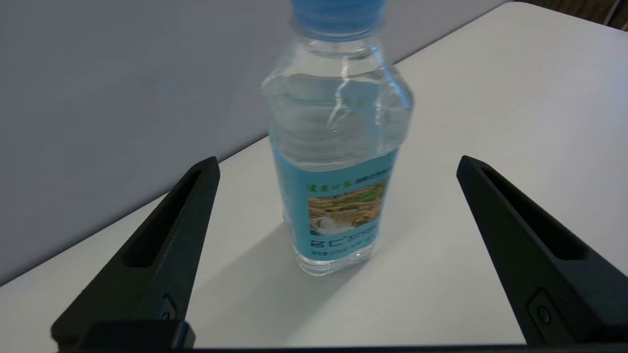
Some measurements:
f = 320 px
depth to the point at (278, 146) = 136mm
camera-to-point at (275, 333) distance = 188mm
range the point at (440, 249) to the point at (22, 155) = 264mm
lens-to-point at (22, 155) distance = 176mm
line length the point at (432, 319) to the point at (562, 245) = 133mm
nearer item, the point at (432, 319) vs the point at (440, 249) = the point at (432, 319)
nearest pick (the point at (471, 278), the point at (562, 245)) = the point at (562, 245)
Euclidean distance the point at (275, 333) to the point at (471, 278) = 131mm
